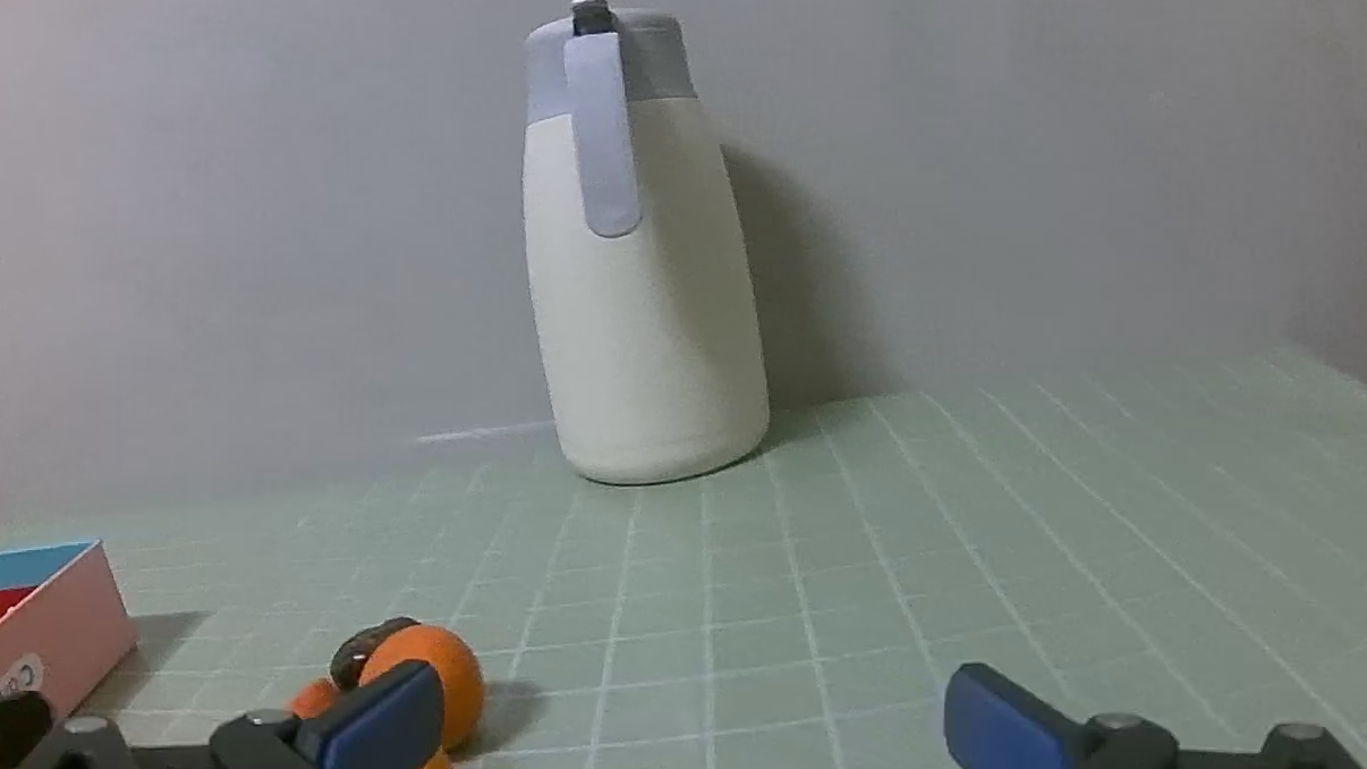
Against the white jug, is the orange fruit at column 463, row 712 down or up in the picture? Down.
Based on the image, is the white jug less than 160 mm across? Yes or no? Yes.
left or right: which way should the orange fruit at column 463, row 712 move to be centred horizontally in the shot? Right.
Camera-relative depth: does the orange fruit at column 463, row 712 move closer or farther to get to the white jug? Farther.
